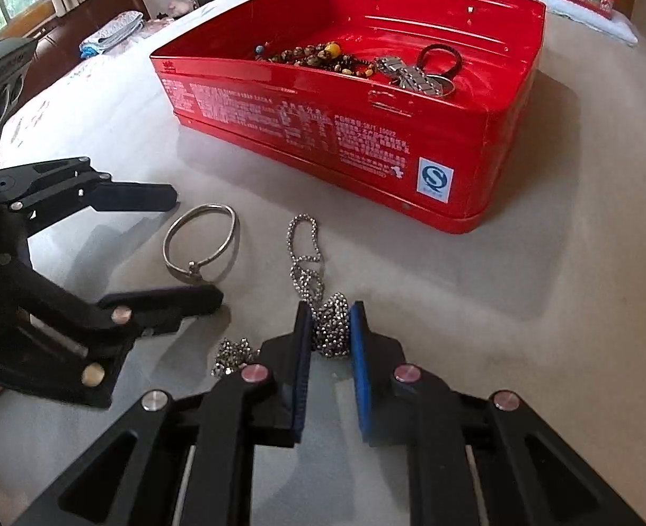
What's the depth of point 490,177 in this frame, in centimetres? Approx. 11.8 centimetres.
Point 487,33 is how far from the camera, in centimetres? Approx. 21.7 centimetres.
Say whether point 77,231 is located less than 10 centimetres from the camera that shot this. No.
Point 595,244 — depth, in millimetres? Approx. 126 millimetres.
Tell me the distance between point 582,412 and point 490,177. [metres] Approx. 0.109 metres.
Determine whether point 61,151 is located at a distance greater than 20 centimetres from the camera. Yes.
